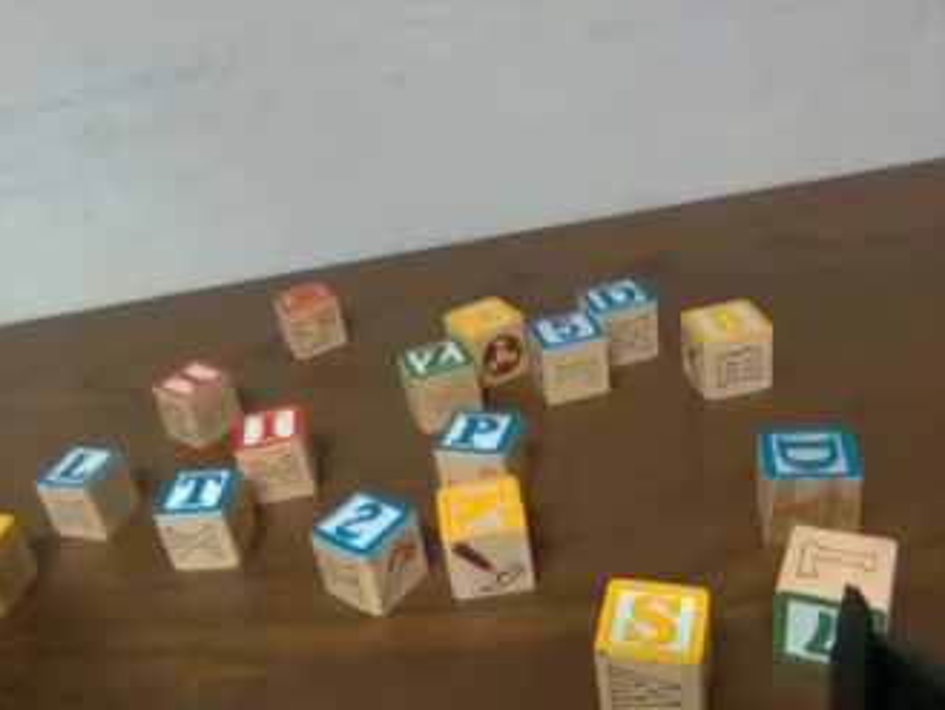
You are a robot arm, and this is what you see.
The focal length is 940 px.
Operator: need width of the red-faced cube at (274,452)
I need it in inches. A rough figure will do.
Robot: 1 in
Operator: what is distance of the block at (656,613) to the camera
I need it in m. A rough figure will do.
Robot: 0.27 m
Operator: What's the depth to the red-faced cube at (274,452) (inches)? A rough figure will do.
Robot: 16 in
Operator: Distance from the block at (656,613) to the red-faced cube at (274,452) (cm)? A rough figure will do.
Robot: 18 cm
